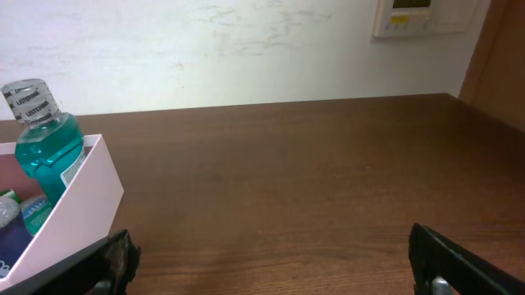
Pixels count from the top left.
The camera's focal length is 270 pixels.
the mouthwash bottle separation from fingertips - 24.1 cm
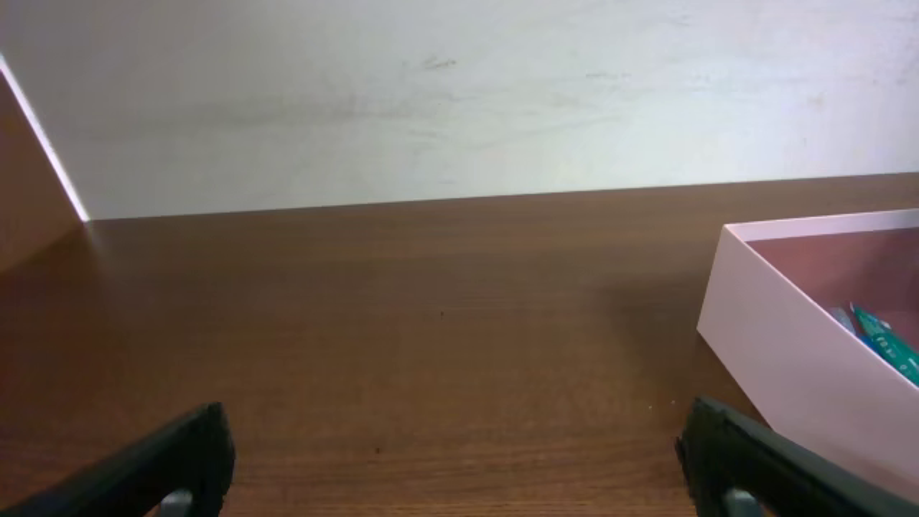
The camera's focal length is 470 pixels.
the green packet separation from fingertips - 37.0 cm
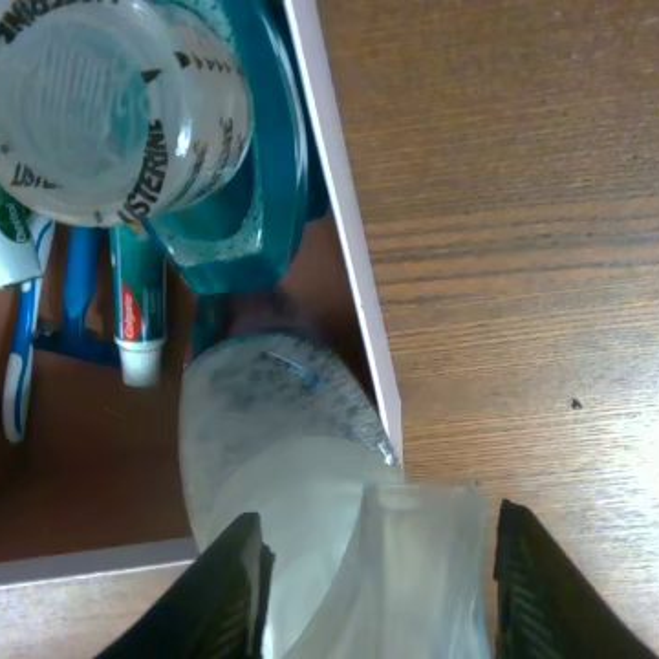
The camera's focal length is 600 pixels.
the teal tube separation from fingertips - 18.4 cm
